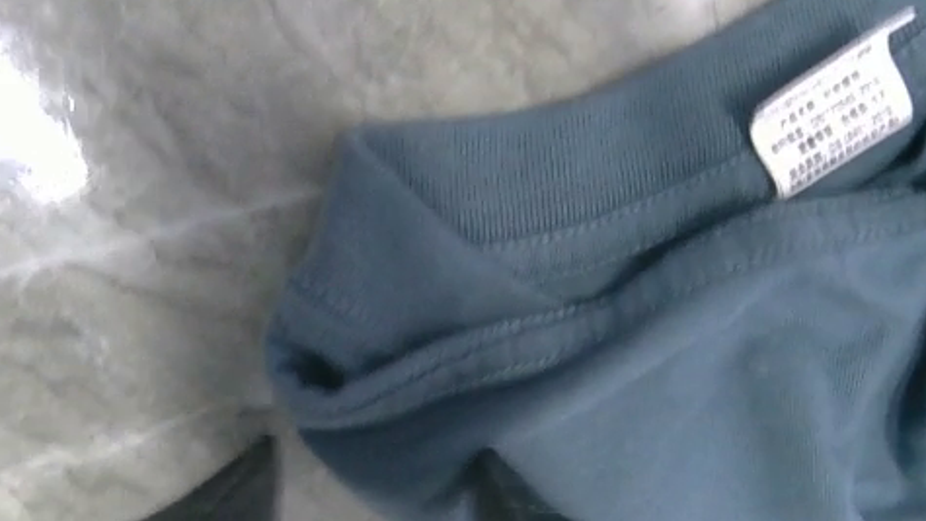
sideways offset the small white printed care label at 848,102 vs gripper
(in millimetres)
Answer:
Right 83 mm
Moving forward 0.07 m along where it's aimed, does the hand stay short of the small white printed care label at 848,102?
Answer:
No
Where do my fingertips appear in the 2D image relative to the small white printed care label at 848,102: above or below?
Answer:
Below
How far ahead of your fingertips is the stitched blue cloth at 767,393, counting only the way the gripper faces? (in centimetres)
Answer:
1.3 cm
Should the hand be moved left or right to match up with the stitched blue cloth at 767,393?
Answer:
Right
